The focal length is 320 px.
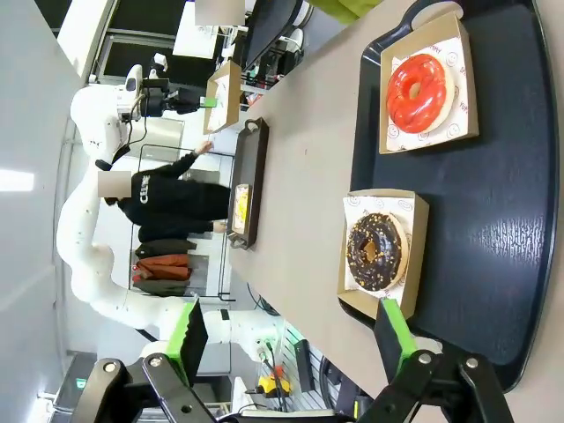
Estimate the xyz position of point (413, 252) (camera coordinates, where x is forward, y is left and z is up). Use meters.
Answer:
(0.315, -0.137, -0.035)

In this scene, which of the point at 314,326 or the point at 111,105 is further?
the point at 111,105

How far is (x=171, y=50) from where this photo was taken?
13.973 ft

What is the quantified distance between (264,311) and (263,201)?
425mm

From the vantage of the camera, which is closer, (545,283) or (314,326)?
(545,283)

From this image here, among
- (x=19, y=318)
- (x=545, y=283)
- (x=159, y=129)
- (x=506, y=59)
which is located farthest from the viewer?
(x=159, y=129)

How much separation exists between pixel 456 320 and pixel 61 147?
174.43 inches

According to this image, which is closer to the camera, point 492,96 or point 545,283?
point 545,283

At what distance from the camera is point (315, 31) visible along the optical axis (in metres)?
2.896

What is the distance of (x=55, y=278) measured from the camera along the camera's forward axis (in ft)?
11.338

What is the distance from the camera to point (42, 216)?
304.3 cm

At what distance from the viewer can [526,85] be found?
211 millimetres

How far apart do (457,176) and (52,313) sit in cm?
456.6

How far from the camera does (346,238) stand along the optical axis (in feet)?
1.435

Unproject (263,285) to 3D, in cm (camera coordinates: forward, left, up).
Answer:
(80.9, 5.1, -17.2)

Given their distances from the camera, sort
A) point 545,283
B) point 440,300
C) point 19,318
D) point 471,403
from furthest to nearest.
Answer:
point 19,318, point 440,300, point 545,283, point 471,403

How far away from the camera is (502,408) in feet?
0.203

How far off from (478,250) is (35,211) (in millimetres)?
3948

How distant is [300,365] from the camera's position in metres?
0.862

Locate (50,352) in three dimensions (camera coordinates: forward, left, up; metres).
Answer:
(3.117, 3.022, -1.745)

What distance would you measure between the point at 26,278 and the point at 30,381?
1.192 meters

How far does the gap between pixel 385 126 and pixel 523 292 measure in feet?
0.801

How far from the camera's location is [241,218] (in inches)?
36.82
